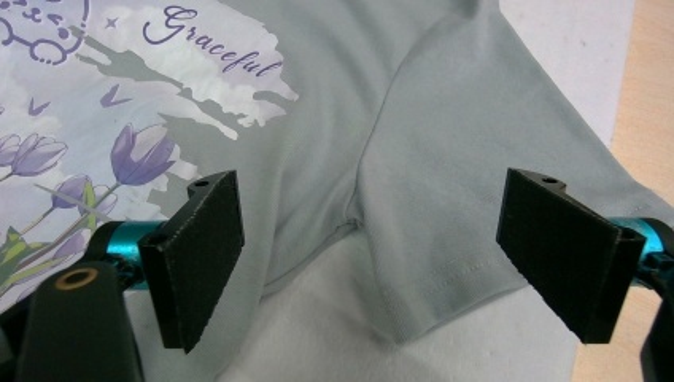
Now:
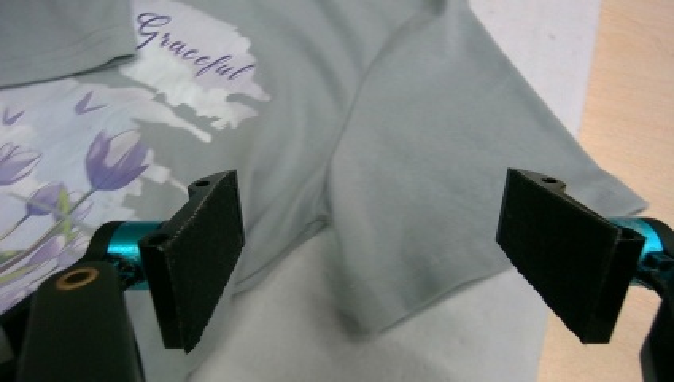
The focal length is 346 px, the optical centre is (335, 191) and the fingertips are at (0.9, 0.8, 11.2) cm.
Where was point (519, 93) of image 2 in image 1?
[550, 100]
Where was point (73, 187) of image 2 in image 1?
[99, 180]
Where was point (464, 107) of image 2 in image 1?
[495, 113]
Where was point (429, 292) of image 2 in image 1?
[461, 301]
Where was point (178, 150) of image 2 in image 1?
[205, 147]
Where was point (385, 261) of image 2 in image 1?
[415, 268]
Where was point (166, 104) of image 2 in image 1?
[192, 99]
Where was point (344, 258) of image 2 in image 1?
[376, 264]
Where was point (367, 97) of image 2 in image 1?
[396, 100]
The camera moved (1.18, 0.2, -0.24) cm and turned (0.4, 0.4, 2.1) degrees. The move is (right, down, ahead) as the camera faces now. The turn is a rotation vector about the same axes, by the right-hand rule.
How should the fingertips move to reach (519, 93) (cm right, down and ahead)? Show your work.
Match in image 1: (550, 100)
Lens distortion: small
Without the rotation = (550, 100) rotated by (-0.4, -0.4, -2.1) degrees = (543, 95)
Shift in x = 543 - 519 = 24 px
Pixels from centre = 543 - 335 = 208 px
Depth = (focal length · move right - pixels from centre · move ahead) / shift = (346 · 1.18 - 208 · (-0.24)) / 24 = (408.28 - (-49.92)) / 24 = 458.2 / 24 = 19.1 cm
Right of the camera = (x - centre x) · depth / focal length = (519 - 335) · 19.1 / 346 = 10.2 cm
Down from the camera = (y - centre y) · depth / focal length = (93 - 191) · 19.1 / 346 = -5.4 cm
From the fingertips = (right, down, depth) - fingertips = (10.2, -5.4, 19.1) - (0.9, 0.8, 11.2) = (9.3, -6.2, 7.9) cm
Would the fingertips close on that exact spot? no
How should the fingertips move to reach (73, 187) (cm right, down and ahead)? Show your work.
Match in image 1: (99, 180)
Lens distortion: small
Without the rotation = (99, 180) rotated by (-0.4, -0.4, -2.1) degrees = (95, 191)
Shift in x = 95 - 73 = 22 px
Pixels from centre = 95 - 335 = -240 px
Depth = (focal length · move right - pixels from centre · move ahead) / shift = (346 · 1.18 - (-240) · (-0.24)) / 22 = (408.28 - 57.6) / 22 = 350.68 / 22 = 15.9 cm
Right of the camera ≈ -12.2 cm
Down from the camera ≈ -0.2 cm
From the fingertips = (right, down, depth) - fingertips = (-12.2, -0.2, 15.9) - (0.9, 0.8, 11.2) = (-13.1, -1.0, 4.7) cm
Would the fingertips close on that exact spot? no
